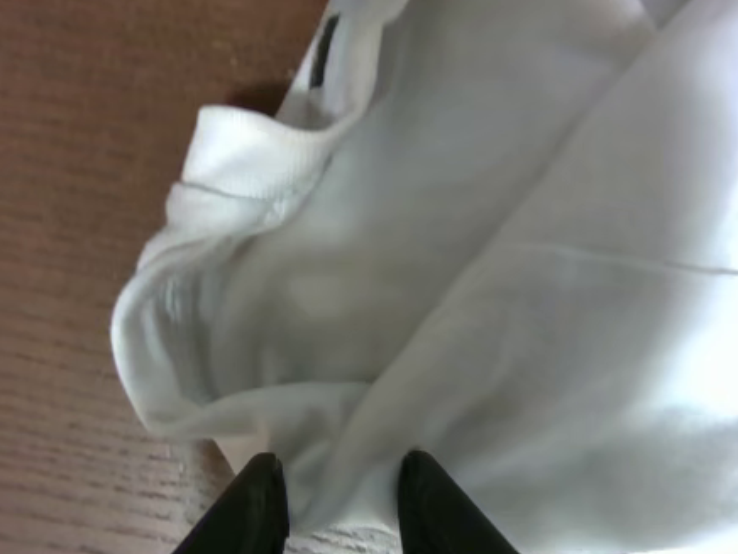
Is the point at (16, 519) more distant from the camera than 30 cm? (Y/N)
N
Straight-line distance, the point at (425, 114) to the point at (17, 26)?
8.6 cm
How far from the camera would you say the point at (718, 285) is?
11.1 cm
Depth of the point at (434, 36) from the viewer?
11.0 cm
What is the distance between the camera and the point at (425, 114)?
11.1 cm
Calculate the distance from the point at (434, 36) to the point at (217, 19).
4.4 cm
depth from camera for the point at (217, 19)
11.2 cm
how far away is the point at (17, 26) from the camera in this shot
11.0 cm
